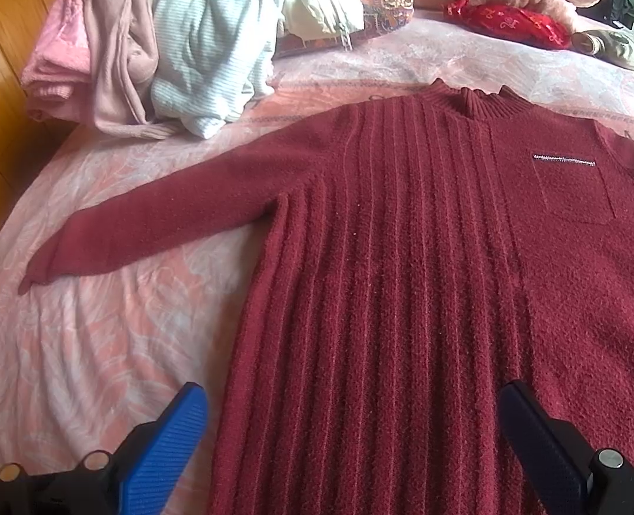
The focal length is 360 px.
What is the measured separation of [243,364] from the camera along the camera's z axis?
0.860 ft

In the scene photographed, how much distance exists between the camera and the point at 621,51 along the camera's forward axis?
490mm

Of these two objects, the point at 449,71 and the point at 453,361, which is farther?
the point at 449,71

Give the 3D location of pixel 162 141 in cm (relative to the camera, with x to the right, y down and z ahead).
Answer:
(-25.7, -19.2, 53.8)

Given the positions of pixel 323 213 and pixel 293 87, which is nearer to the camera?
pixel 323 213

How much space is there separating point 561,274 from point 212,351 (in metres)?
0.313

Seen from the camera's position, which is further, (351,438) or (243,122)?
(243,122)

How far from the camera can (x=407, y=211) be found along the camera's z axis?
331 mm

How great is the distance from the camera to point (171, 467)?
0.273ft

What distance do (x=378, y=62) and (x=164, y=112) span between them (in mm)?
372

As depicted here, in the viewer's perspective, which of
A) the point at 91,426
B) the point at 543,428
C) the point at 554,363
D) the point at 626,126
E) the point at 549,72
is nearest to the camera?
the point at 543,428

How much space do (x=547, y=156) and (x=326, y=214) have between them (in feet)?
0.895

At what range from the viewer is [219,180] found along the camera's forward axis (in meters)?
0.420

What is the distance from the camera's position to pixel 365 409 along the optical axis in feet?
0.776

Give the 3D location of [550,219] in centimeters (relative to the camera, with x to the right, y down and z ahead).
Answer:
(22.9, -4.1, 30.4)

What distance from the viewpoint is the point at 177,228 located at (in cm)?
38.2

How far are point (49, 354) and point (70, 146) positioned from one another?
1.844 ft

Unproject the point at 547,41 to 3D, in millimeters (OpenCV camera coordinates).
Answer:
(477, -481, 558)

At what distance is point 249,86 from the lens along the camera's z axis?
512mm

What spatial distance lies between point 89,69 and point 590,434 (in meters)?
0.797

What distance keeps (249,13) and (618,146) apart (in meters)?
0.543

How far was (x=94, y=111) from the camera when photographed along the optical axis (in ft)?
1.608

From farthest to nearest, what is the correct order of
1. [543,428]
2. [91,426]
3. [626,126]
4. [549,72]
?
[549,72], [626,126], [91,426], [543,428]
